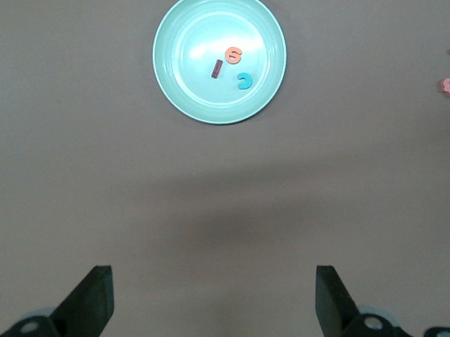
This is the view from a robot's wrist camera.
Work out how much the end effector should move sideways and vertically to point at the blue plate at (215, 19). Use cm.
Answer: 2.3cm left and 21.5cm up, roughly.
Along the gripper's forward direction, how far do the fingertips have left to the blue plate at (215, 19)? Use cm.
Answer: 37.1cm from the fingertips.
